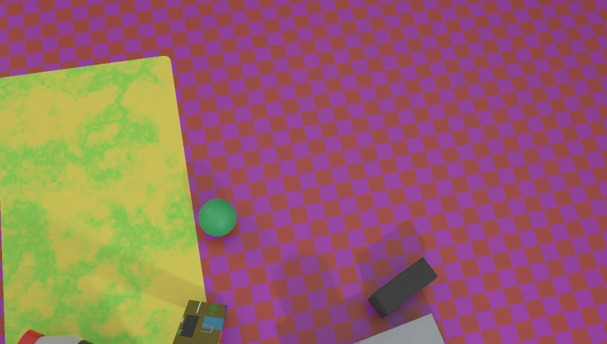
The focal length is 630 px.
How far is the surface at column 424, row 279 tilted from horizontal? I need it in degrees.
0
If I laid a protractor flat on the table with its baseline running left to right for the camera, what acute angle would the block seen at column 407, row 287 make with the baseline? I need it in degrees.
36
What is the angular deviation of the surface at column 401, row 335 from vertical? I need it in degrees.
90
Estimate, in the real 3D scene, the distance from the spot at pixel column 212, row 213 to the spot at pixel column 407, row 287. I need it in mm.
213
